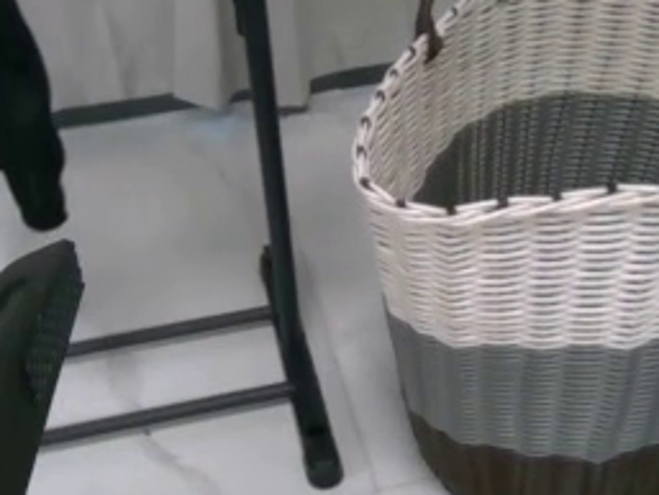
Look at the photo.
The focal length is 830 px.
Operator: Order pixel (67, 16) and pixel (242, 360) by distance to the camera: which is closest? Tell me briefly.
Robot: Should be pixel (242, 360).
Operator: In this image, which is closer: pixel (119, 468) or pixel (303, 332)? Tell me briefly.
Robot: That's pixel (119, 468).
Operator: Say how far pixel (67, 16) is from pixel (242, 360). Tell me briefly.
Robot: That's roughly 0.771 metres.
